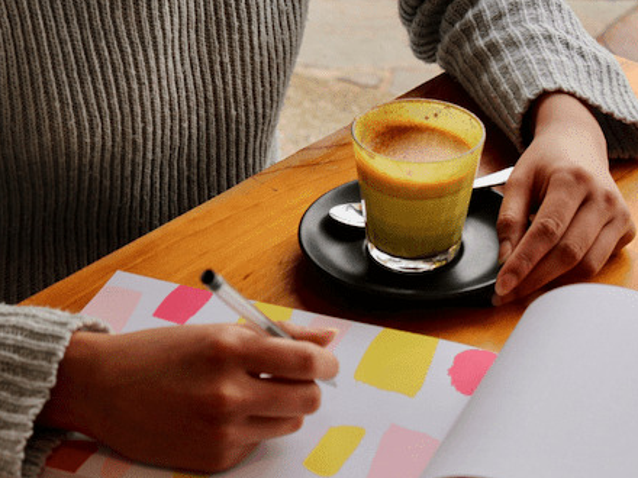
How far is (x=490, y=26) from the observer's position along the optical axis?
0.96 m

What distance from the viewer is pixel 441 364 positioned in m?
0.62

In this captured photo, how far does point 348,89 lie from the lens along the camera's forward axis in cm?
273

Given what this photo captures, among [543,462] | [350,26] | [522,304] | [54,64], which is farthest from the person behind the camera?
[350,26]

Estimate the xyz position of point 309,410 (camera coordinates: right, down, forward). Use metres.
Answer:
(-0.01, 0.11, 0.55)

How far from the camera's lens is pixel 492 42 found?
0.93 m

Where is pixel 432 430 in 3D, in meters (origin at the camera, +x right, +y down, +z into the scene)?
(0.07, 0.12, 0.56)

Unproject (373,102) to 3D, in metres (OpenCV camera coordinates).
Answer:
(0.17, -0.42, 2.63)

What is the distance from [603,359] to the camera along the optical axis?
50 centimetres

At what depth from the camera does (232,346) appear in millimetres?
541

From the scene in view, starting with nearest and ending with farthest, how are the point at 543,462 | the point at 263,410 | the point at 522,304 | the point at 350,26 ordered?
the point at 543,462 < the point at 263,410 < the point at 522,304 < the point at 350,26

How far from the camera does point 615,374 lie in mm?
495

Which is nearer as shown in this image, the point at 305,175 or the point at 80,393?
the point at 80,393

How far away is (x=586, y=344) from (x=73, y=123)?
56cm

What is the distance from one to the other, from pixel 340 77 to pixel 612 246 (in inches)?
84.3

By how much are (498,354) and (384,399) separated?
0.08 m

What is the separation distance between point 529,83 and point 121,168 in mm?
434

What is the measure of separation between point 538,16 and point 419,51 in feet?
0.66

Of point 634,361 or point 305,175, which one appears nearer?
point 634,361

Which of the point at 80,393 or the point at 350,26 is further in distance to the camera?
the point at 350,26

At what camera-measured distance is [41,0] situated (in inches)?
32.1

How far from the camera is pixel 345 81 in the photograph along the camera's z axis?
9.09 feet

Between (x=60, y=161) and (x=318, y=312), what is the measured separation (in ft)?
1.17
